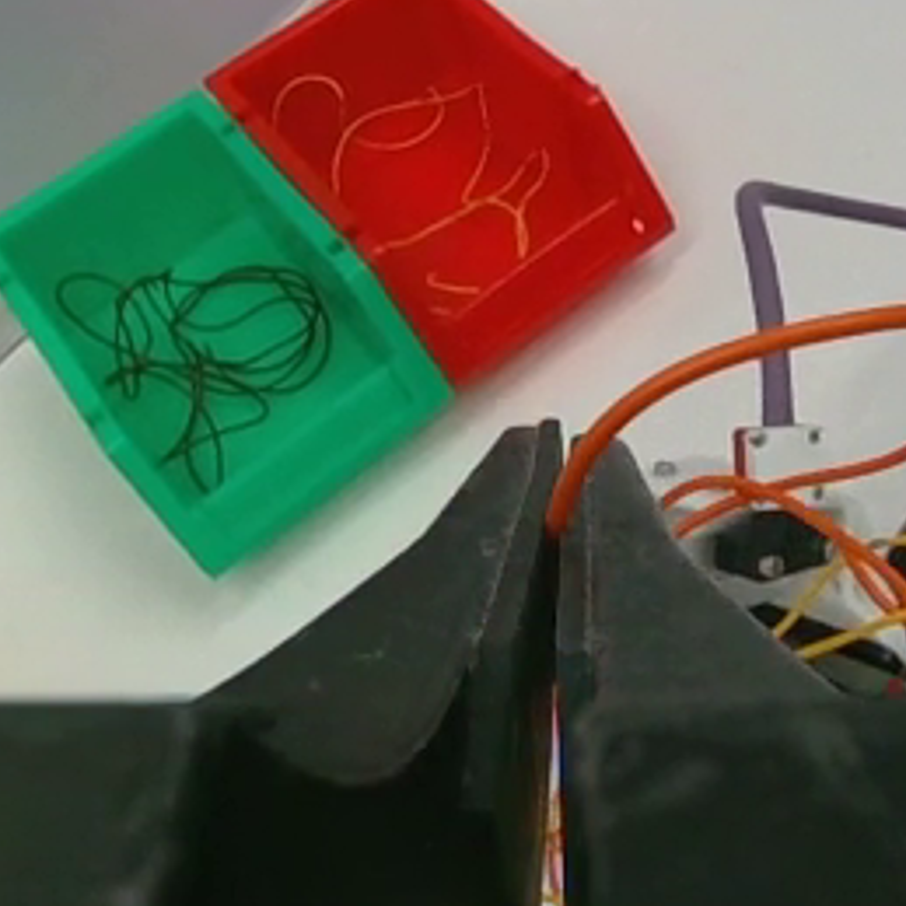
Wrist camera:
Is it left or right that the small green bin at 145,243 needs to move in order to be horizontally centred in the image?
Options: right | left
right
relative to the small green bin at 145,243, is the glossy plastic red bin at 480,173 left or right in the picture?
Options: left | right
right
is a 200 millimetres opening between the fingers wide enough for the small green bin at 145,243?
Options: No | Yes
Yes
